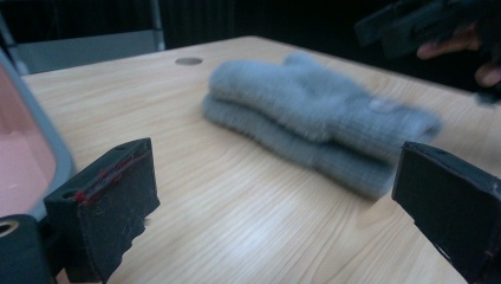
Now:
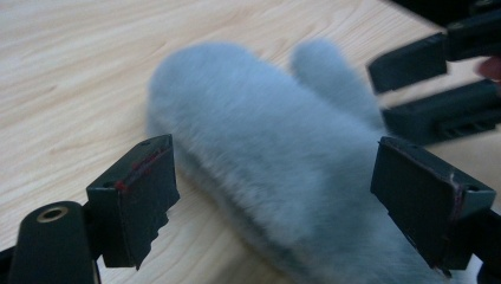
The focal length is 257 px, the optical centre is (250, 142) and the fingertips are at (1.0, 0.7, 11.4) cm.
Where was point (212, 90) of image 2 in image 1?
[246, 68]
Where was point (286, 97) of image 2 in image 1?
[280, 69]
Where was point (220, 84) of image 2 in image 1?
[248, 65]
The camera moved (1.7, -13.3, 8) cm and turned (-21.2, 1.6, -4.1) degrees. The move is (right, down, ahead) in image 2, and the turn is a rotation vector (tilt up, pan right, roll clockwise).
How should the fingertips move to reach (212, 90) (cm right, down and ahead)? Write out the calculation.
Same point in image 1: (246, 68)
Lens distortion: small
Without the rotation = (246, 68) rotated by (21.2, -1.6, 4.1) degrees = (247, -54)
Shift in y = -54 - 90 = -144 px
Pixels from centre = -54 - 142 = -196 px
Depth = (focal length * move down - pixels from centre * move ahead) / shift = (257 * (-13.3) - (-196) * 8) / (-144) = (-3418.1 - (-1568)) / (-144) = -1850.1 / (-144) = 12.8 cm
Right of the camera = (x - centre x) * depth / focal length = (212 - 250) * 12.8 / 257 = -1.9 cm
Down from the camera = (y - centre y) * depth / focal length = (90 - 142) * 12.8 / 257 = -2.6 cm
From the fingertips = (right, down, depth) - fingertips = (-1.9, -2.6, 12.8) - (1.0, 0.7, 11.4) = (-2.9, -3.3, 1.4) cm
Between the fingers? no
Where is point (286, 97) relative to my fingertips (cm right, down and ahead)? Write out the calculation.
Same point in image 1: (280, 69)
Lens distortion: small
Without the rotation = (280, 69) rotated by (21.2, -1.6, 4.1) degrees = (288, -49)
Shift in y = -49 - 97 = -146 px
Pixels from centre = -49 - 142 = -191 px
Depth = (focal length * move down - pixels from centre * move ahead) / shift = (257 * (-13.3) - (-191) * 8) / (-146) = (-3418.1 - (-1528)) / (-146) = -1890.1 / (-146) = 12.9 cm
Right of the camera = (x - centre x) * depth / focal length = (286 - 250) * 12.9 / 257 = 1.8 cm
Down from the camera = (y - centre y) * depth / focal length = (97 - 142) * 12.9 / 257 = -2.3 cm
From the fingertips = (right, down, depth) - fingertips = (1.8, -2.3, 12.9) - (1.0, 0.7, 11.4) = (0.8, -3.0, 1.5) cm
Between the fingers? no
